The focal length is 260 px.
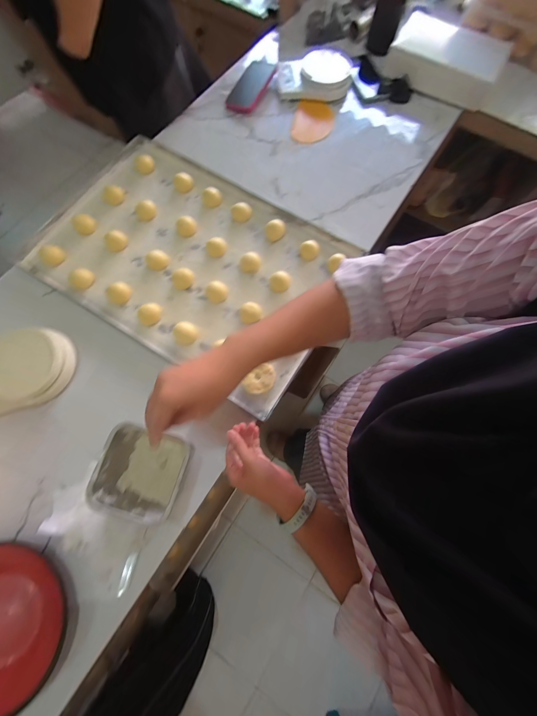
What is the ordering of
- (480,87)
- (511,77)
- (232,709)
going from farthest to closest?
(232,709) > (511,77) > (480,87)

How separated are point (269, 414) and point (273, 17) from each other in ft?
3.940

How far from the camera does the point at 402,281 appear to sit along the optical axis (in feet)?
0.892

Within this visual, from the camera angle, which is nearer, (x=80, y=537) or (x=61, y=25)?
(x=80, y=537)

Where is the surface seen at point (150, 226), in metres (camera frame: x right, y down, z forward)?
(-0.261, -0.291, 0.566)

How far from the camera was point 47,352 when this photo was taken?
0.449 meters

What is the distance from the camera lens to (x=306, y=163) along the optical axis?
2.041ft

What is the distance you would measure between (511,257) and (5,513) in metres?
0.712

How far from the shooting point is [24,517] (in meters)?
0.404

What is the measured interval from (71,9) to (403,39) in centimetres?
77.6

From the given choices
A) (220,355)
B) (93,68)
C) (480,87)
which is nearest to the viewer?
(220,355)

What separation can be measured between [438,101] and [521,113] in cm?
24.3

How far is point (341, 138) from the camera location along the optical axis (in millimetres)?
633

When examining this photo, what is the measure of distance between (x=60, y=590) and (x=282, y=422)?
0.884 m

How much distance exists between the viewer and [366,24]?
0.723 meters

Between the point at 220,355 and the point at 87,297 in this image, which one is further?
the point at 87,297

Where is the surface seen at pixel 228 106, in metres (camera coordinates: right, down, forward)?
(-0.105, -0.653, 0.666)

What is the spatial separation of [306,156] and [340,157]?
0.082m

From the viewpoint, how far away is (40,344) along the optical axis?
0.447 meters

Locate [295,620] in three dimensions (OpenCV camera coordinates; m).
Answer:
(0.124, 1.192, 1.166)

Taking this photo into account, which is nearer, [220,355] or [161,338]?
[220,355]

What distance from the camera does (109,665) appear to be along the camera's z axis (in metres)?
0.517

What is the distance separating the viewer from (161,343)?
493 mm
